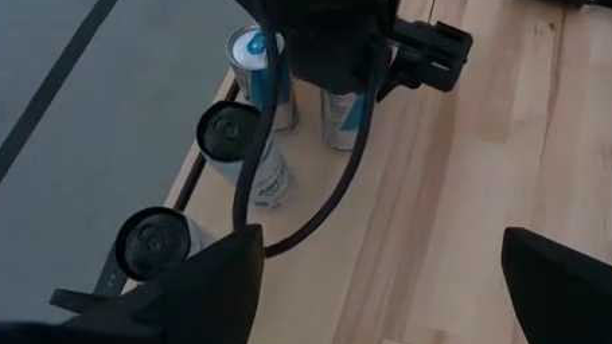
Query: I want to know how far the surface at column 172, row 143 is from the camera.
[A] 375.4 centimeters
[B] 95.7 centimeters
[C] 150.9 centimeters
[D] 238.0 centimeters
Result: [C] 150.9 centimeters
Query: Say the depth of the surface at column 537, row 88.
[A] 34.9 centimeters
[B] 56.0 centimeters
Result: [B] 56.0 centimeters
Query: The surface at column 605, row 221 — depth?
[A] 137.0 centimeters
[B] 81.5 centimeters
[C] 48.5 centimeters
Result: [C] 48.5 centimeters
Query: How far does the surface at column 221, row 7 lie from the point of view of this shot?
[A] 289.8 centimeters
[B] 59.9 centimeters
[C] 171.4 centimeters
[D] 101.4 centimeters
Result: [C] 171.4 centimeters
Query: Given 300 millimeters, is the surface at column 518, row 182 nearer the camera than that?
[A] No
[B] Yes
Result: [A] No
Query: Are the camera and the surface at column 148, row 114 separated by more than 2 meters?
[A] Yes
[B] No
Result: [B] No
